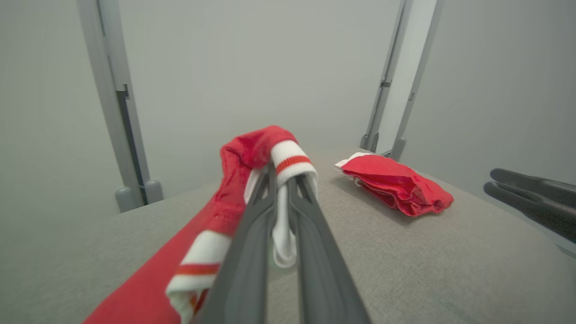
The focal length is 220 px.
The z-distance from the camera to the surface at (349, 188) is 17 inches.
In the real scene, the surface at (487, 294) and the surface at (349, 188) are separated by 9 inches, point to point.
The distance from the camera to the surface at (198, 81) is 22 inches.
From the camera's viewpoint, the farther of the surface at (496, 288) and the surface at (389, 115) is the surface at (389, 115).
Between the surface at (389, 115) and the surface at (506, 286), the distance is 39 inches.
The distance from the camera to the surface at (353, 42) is 33 inches.
